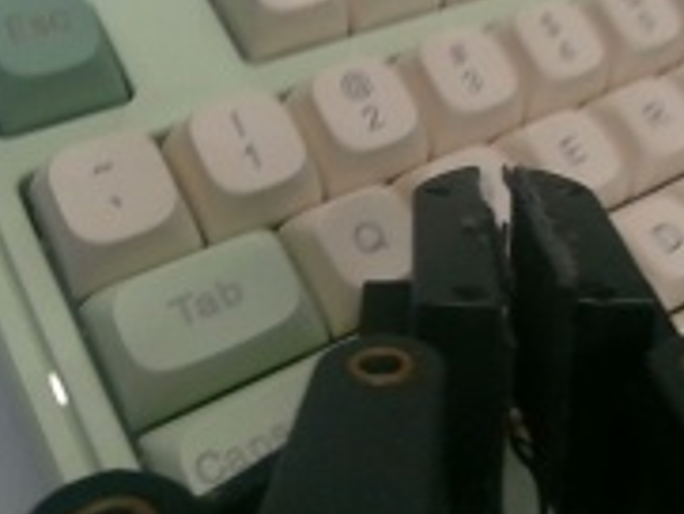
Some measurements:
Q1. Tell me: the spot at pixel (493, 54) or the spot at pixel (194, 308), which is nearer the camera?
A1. spot at pixel (194, 308)

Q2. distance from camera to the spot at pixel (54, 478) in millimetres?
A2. 102

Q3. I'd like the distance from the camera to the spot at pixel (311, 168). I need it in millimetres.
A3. 116

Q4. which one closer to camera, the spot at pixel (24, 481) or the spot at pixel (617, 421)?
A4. spot at pixel (617, 421)

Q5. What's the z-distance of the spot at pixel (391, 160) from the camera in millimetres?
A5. 120

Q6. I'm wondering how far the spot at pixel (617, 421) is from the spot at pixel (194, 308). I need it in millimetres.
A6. 53

